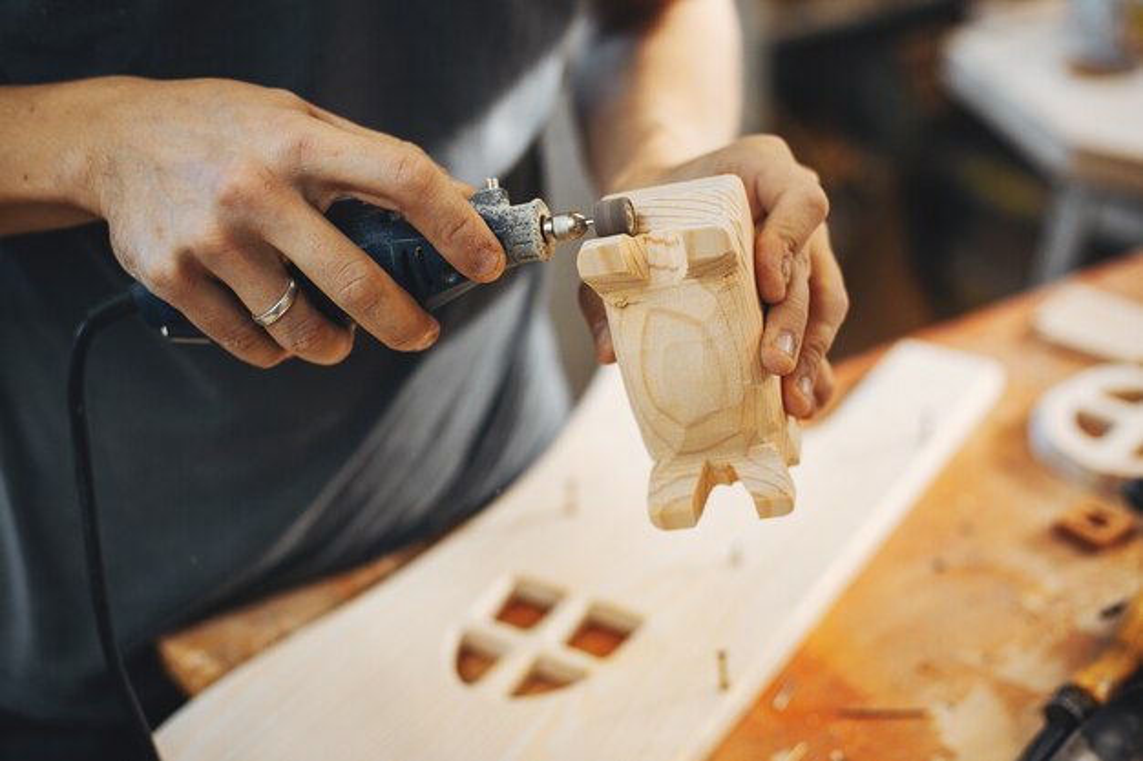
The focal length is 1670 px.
End to end, the carved wooden figure at x=696, y=347 spans about 5.6 inches.
The carved wooden figure at x=696, y=347 has a depth from the camera of 27.3 inches.
In camera coordinates, the window cutout at x=603, y=632 has a depth of 34.7 inches.
